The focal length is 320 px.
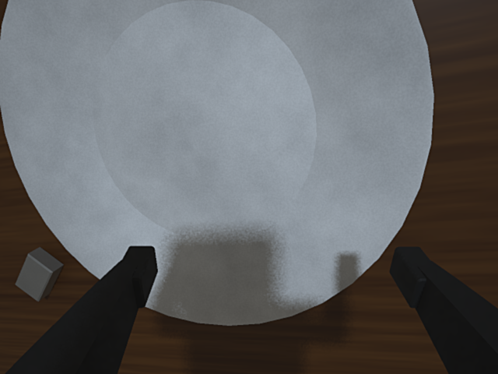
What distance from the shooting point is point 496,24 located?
132mm

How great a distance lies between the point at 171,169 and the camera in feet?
0.600

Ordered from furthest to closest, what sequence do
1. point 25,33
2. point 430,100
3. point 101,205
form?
1. point 101,205
2. point 25,33
3. point 430,100

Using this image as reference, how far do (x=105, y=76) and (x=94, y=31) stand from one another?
2.2cm

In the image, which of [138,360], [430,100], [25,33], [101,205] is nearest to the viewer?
[430,100]

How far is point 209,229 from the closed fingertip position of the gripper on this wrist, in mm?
87

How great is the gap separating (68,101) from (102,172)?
1.70 inches

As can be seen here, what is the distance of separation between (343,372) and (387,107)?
163 mm

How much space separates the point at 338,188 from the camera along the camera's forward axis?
0.158m

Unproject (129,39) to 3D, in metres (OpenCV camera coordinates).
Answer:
(-0.062, -0.076, 0.166)

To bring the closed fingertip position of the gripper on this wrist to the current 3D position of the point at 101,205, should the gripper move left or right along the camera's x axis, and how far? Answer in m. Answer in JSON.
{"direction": "left", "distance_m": 0.098}

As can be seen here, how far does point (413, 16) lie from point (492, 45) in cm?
4.2

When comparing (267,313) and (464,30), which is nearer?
(464,30)

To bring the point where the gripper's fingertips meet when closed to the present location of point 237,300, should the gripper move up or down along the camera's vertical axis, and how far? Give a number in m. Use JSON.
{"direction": "down", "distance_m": 0.041}

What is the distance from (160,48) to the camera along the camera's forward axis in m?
0.163

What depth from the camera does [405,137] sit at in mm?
137

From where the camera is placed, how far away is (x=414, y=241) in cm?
16.7

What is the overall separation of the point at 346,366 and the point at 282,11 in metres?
0.202

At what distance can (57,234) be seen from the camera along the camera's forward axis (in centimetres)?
19.7

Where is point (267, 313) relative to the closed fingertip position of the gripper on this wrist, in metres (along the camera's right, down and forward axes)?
(0.002, 0.046, 0.072)

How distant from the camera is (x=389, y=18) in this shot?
0.126 meters

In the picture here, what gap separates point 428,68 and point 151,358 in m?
0.250

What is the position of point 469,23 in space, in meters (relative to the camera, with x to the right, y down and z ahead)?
(0.092, -0.068, 0.134)

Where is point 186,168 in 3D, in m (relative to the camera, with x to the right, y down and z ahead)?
(-0.035, -0.010, 0.180)

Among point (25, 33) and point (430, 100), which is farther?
point (25, 33)

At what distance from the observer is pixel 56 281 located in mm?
237

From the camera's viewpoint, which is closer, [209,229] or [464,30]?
[464,30]
